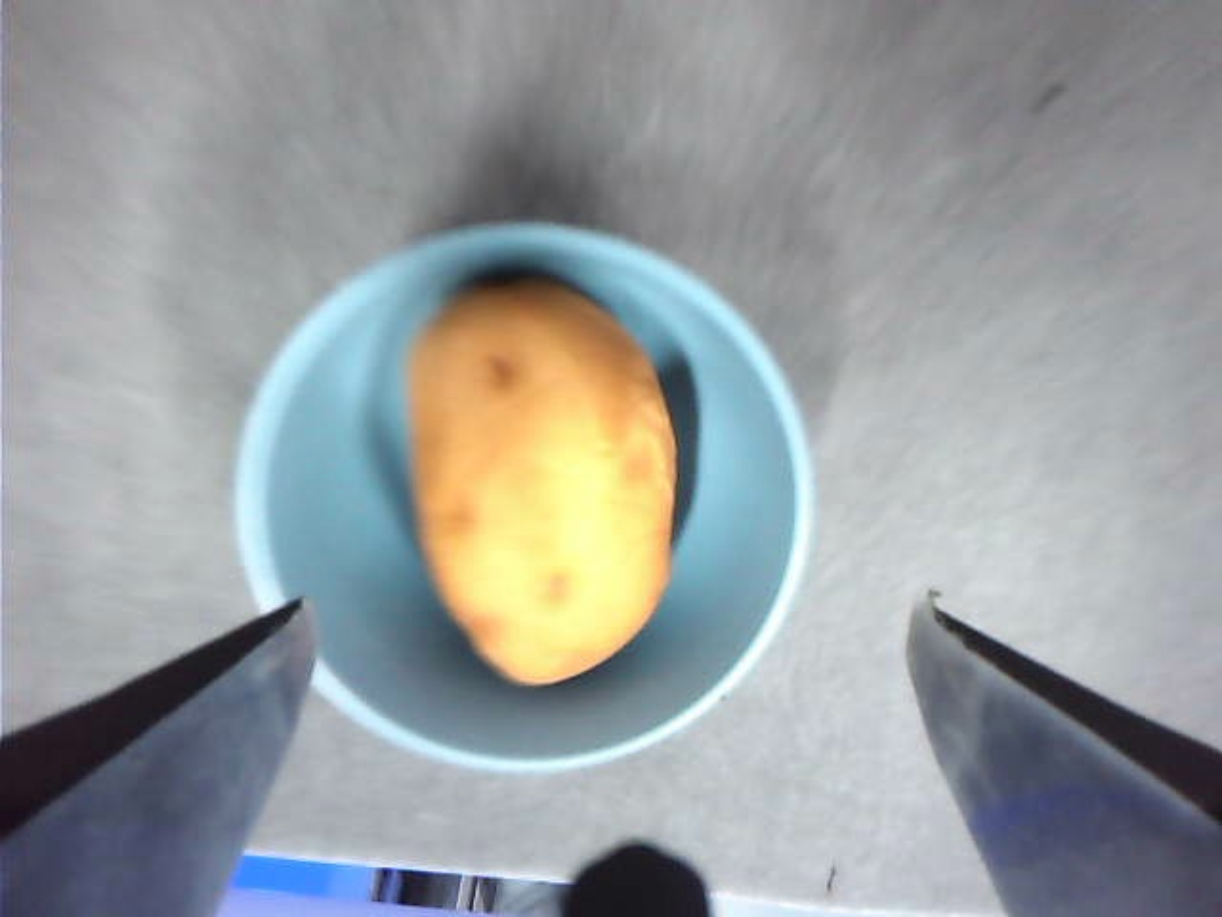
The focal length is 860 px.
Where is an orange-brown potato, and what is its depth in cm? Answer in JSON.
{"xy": [543, 480], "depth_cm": 18.0}
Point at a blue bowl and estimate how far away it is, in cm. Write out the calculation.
Pixel: (745, 572)
Edges: (372, 266), (681, 726)
Span in the image = √((681 − 372)² + (726 − 266)²) = 554 px
Real span ≈ 12.2 cm
Distance = focal length × real span / span in the image = 860 × 12.2 / 554 = 18.9 cm
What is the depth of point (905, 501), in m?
0.25
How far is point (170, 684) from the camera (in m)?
0.10
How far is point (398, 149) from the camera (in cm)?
21.5
